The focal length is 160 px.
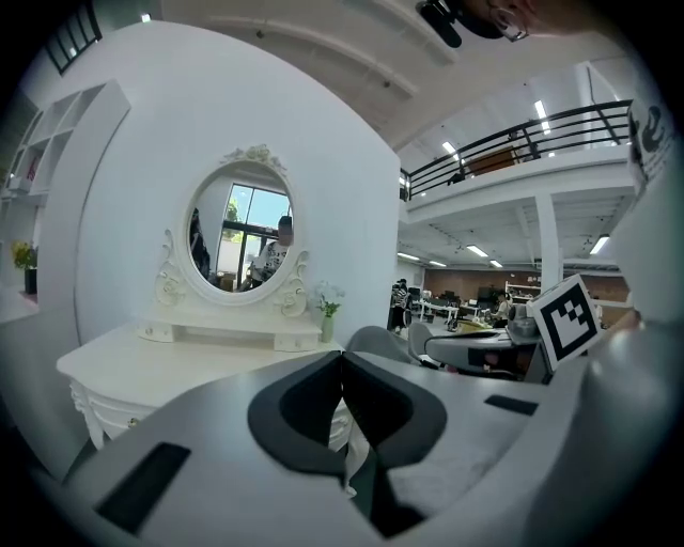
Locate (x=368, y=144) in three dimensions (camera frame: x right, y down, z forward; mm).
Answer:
(167, -863, 910)

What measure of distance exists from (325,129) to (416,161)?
15.174 feet

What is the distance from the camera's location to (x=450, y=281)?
5.317 m

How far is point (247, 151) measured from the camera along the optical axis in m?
0.539

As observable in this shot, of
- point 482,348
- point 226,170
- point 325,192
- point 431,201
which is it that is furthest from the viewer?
point 431,201

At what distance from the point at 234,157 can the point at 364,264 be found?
83.8cm

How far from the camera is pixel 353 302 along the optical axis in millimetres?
903

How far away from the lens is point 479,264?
15.558 feet

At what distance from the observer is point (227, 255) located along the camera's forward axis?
59.6cm

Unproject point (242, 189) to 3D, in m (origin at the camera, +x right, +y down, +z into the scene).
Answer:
(-0.448, -0.371, 0.601)

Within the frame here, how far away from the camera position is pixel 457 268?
5066mm

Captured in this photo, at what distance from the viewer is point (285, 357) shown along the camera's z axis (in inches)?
21.26

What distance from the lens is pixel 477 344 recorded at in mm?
135

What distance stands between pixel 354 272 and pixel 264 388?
843mm

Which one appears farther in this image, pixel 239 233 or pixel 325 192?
pixel 325 192

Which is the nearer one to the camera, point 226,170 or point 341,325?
point 226,170

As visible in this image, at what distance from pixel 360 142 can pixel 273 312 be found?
112.3 cm

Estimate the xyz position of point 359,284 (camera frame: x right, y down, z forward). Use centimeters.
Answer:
(9.4, 6.7, 92.0)

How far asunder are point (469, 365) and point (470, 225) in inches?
168.36

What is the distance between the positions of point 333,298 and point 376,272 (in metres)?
0.421

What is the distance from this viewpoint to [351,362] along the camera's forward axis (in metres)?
0.091

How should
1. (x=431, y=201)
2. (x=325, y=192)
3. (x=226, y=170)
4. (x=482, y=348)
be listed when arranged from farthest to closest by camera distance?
(x=431, y=201) > (x=325, y=192) > (x=226, y=170) > (x=482, y=348)

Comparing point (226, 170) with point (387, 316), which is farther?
point (387, 316)
